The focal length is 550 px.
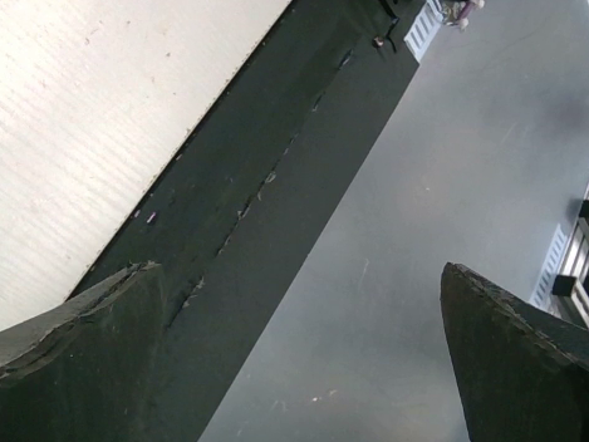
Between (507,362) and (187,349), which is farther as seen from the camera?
(187,349)

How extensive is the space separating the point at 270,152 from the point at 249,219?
0.05 metres

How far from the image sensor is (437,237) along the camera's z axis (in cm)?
52.2

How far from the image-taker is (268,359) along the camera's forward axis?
1.298 feet

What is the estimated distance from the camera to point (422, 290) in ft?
1.68

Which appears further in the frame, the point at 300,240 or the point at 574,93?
the point at 574,93

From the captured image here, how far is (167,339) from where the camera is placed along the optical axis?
1.120ft

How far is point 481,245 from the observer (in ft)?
1.89

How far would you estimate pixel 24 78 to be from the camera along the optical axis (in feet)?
0.92

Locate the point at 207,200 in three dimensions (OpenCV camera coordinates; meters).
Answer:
(-0.056, -0.014, 0.355)

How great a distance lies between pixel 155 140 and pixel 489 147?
0.38m

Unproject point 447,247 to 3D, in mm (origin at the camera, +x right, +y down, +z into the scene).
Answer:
(151, 26, 535)

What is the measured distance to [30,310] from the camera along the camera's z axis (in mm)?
289

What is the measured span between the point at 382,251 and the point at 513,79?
0.925 ft

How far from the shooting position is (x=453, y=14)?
0.52 meters

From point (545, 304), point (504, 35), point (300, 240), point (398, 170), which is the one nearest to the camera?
point (300, 240)

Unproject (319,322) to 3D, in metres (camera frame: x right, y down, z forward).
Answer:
(0.020, 0.078, 0.426)

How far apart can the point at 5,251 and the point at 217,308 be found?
0.14 m

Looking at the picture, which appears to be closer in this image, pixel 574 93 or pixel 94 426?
pixel 94 426

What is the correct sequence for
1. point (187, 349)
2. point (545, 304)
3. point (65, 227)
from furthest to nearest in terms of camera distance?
1. point (545, 304)
2. point (187, 349)
3. point (65, 227)

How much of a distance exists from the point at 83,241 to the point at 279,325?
157mm

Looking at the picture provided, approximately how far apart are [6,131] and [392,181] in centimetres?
30.4

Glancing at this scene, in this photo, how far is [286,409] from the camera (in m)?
0.41
